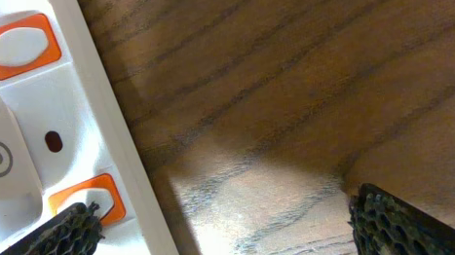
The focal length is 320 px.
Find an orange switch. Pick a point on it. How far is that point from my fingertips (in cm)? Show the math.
Where the fingertips would meet: at (209, 221), depth ≈ 9.5 cm
Orange switch: at (19, 45), depth ≈ 9.8 cm
Ahead = object depth - fingertip depth = 9.8 - 9.5 = 0.3 cm
Right of the fingertips ≈ -5.9 cm
Down from the fingertips ≈ -5.4 cm
Total distance = √(ahead² + right² + down²) = √(0.3² + (-5.9)² + (-5.4)²) = 8.0 cm
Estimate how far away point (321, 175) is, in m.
0.11
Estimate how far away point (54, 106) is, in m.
0.10
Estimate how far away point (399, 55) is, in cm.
9.6
